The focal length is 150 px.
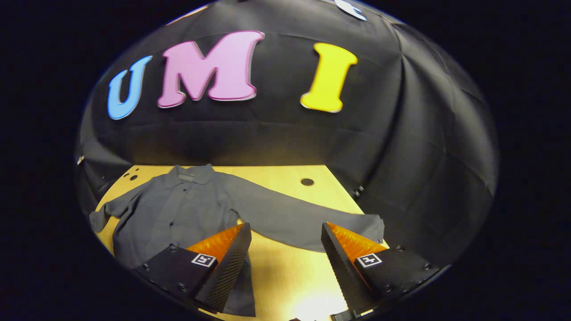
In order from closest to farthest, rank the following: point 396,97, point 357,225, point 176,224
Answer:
point 176,224, point 357,225, point 396,97

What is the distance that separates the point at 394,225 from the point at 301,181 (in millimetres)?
545

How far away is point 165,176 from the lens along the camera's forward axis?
40.4 centimetres

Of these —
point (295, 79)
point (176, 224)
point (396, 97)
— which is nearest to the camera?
point (176, 224)

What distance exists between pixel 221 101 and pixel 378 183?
77.4cm

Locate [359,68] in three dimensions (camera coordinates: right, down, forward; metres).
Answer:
(0.269, -0.399, 0.360)

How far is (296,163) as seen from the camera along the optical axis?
2.078 ft

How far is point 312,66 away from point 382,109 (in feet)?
1.204

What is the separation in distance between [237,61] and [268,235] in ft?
1.774

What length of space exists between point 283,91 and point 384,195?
2.207ft

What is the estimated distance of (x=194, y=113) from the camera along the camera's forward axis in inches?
15.64

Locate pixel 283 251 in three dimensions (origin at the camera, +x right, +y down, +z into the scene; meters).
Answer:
(-0.006, 0.201, 0.240)

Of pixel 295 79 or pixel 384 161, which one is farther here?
pixel 384 161

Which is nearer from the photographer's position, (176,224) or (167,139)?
(176,224)

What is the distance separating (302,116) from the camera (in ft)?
1.592

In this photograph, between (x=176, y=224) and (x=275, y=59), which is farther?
(x=275, y=59)

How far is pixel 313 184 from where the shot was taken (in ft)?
1.622

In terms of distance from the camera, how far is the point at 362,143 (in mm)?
581

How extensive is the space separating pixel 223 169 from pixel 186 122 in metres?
0.266

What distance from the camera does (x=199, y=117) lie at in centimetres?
41.1

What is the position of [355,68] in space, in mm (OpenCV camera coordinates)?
(250, -393, 361)

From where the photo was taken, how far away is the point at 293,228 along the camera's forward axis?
0.305 m

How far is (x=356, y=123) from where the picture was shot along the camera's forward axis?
0.525 metres
